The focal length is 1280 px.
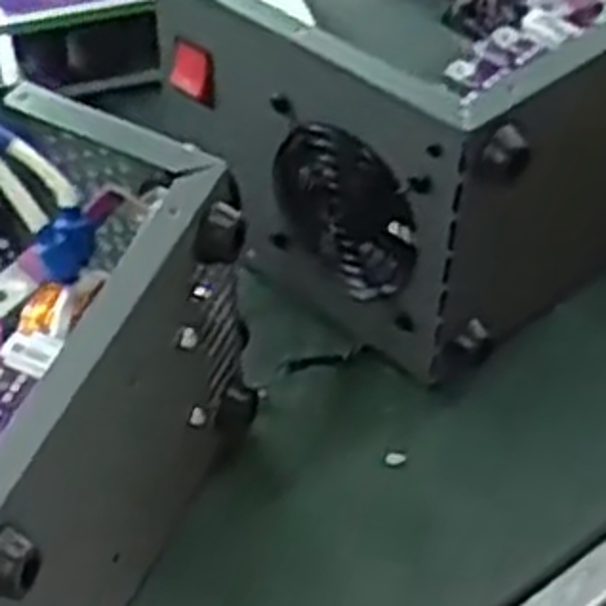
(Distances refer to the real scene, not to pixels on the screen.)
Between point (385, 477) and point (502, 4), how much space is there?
335mm

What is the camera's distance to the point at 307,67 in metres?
0.574

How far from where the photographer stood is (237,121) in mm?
636

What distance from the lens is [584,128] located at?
0.597 metres

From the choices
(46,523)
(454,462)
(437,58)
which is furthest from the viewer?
(437,58)

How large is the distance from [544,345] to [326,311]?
0.111 metres

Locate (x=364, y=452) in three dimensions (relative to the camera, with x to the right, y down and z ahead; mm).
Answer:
(30, 72, 616)

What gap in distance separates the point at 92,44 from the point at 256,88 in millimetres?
190

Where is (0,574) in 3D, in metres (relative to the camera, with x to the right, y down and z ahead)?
(-0.098, 0.088, 0.405)

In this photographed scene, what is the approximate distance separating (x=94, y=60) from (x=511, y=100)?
1.022ft

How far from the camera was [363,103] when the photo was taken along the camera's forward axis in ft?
1.834

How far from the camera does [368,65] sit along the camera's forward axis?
0.559 metres

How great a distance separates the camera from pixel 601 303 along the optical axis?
686 millimetres

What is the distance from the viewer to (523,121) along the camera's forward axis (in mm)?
546

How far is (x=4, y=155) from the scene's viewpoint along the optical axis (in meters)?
0.503

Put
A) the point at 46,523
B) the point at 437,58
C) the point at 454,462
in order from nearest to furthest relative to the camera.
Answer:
the point at 46,523
the point at 454,462
the point at 437,58

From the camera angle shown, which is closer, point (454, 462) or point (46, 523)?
point (46, 523)

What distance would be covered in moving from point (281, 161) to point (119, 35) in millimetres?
171

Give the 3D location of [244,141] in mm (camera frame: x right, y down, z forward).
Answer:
(-29, -78, 640)

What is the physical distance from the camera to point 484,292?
60.9 cm

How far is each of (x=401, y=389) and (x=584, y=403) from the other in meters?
0.090

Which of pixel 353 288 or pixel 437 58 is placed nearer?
pixel 353 288
